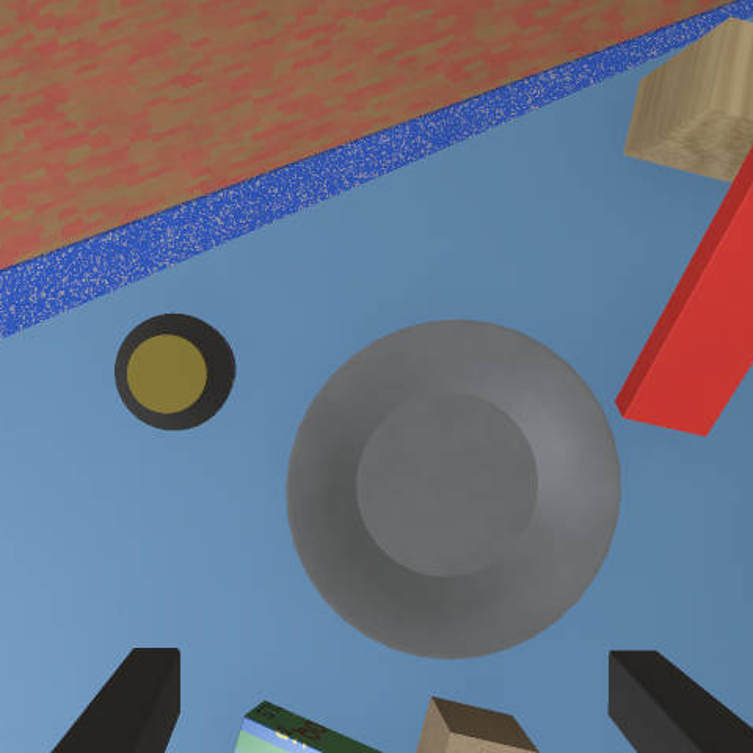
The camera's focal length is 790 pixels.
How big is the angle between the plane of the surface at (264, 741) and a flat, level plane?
~25 deg
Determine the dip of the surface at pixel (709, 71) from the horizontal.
~90 deg
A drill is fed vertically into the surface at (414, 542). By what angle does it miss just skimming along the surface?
~90 deg
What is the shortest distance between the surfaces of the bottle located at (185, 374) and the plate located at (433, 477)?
~0.037 meters
